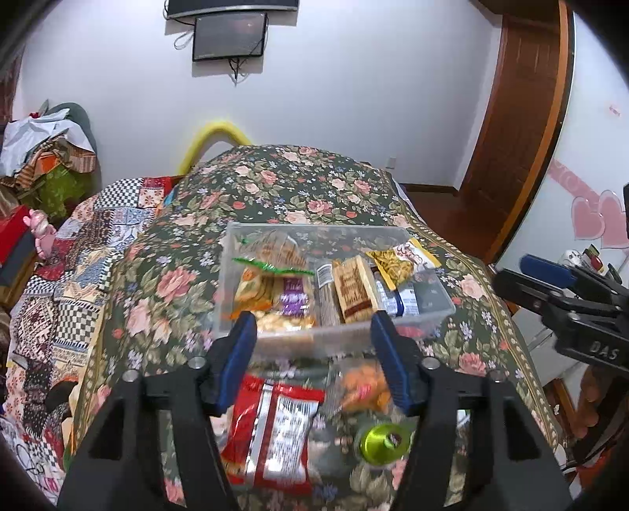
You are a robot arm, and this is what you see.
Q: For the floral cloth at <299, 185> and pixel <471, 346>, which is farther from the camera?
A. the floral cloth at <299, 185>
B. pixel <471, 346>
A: A
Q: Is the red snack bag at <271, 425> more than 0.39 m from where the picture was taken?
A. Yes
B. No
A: B
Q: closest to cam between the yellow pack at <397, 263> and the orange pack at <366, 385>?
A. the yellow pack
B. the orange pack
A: B
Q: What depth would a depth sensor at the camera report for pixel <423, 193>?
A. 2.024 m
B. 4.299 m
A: A
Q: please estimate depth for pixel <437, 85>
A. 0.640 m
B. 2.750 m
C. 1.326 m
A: C
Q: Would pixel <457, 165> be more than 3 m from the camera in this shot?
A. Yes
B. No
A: B
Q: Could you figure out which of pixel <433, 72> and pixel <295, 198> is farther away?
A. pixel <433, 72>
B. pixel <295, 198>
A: A
